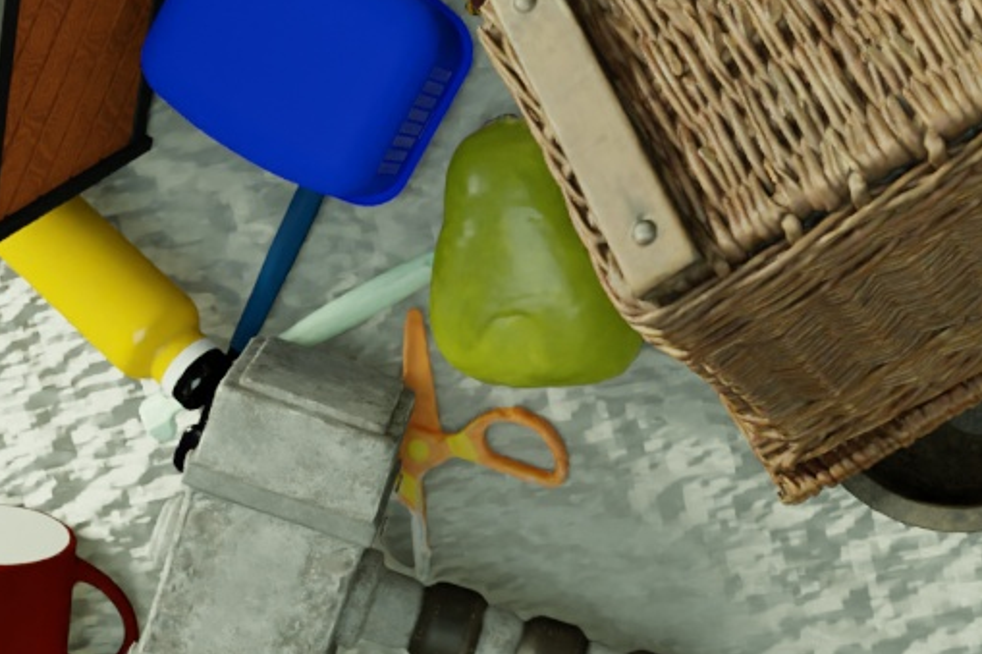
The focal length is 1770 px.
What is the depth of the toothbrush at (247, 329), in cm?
76.8
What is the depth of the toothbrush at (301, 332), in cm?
75.5
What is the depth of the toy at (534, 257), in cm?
70.5
